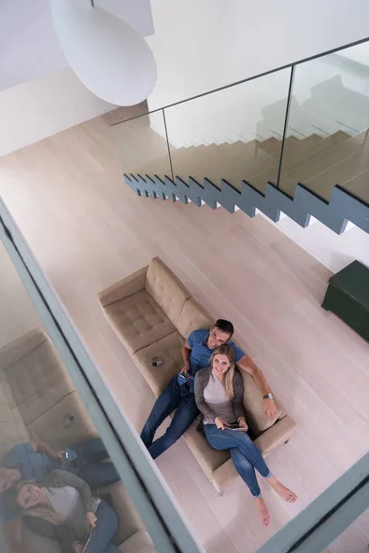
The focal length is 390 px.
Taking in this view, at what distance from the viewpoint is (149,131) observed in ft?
17.9

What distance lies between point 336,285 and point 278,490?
200 cm

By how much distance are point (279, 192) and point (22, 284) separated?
8.05 feet

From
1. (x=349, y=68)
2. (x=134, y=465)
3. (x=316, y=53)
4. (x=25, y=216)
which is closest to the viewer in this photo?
(x=134, y=465)

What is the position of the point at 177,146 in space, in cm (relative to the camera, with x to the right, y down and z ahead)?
(-8, -166, 503)

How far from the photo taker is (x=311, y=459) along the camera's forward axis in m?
3.49

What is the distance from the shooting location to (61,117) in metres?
7.62

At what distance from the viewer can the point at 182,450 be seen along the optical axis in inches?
143

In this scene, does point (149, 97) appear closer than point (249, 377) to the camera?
No

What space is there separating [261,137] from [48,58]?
102 inches

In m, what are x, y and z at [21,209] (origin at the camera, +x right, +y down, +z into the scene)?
(-2.63, -1.08, 6.32)

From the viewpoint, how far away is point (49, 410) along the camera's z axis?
1.03 meters

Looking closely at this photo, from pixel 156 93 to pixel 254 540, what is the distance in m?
6.56

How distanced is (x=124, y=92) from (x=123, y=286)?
7.03 feet

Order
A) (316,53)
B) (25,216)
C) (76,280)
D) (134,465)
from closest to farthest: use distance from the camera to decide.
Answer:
(134,465), (316,53), (76,280), (25,216)

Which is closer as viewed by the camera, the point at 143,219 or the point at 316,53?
the point at 316,53

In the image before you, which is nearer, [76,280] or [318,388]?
[318,388]

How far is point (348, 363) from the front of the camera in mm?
4020

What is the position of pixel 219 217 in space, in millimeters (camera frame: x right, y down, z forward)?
(509, -843, 5633)

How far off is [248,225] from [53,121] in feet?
15.1

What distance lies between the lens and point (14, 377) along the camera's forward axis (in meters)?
1.15

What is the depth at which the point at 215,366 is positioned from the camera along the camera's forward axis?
3124mm

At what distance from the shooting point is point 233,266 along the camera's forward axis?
16.5 feet
